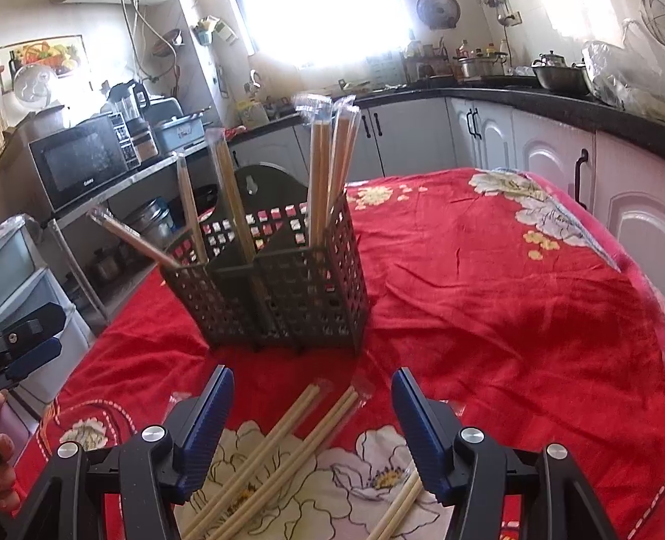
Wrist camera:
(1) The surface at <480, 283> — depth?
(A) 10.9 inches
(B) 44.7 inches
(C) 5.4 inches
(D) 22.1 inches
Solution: A
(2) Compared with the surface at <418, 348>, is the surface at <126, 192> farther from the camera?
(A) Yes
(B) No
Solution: A
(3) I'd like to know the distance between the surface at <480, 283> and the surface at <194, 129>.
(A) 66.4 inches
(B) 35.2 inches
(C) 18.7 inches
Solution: A
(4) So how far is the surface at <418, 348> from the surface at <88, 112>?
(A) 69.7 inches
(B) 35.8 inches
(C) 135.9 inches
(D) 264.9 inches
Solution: A
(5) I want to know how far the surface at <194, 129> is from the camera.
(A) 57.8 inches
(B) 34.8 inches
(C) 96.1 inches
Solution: A
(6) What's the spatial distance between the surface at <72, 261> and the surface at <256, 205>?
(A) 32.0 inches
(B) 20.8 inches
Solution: A
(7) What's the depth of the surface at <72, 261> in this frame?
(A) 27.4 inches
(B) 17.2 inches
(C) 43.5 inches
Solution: A
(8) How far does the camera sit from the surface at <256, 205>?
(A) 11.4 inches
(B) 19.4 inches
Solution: A
